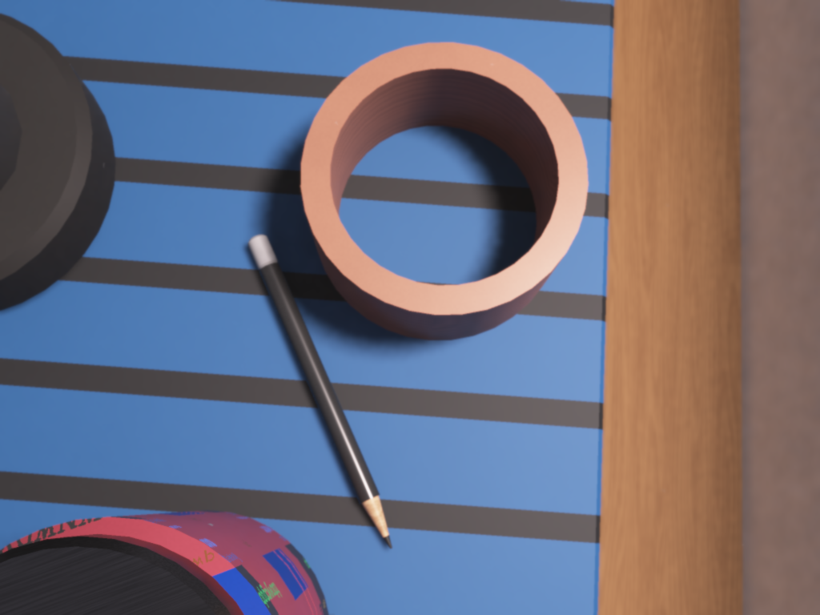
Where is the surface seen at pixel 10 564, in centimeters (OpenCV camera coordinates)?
(-8.2, 5.2, 18.3)

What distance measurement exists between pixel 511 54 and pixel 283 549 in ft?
0.685

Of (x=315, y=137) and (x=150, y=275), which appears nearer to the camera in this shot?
(x=315, y=137)

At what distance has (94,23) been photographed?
0.358m

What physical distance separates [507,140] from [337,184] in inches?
2.66

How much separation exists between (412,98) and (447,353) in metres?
0.094

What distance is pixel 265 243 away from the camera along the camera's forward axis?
1.092 ft

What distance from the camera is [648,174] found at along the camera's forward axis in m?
1.002

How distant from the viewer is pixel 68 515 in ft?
1.044

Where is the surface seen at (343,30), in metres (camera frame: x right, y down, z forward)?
(-0.027, -0.111, 0.359)

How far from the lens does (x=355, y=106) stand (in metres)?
0.301

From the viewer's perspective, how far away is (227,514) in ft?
0.981

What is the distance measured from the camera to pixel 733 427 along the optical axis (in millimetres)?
945

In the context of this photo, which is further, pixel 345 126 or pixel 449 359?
pixel 449 359

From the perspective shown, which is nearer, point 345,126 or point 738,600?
point 345,126

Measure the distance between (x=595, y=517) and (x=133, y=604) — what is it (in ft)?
0.611

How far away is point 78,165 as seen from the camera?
12.22 inches
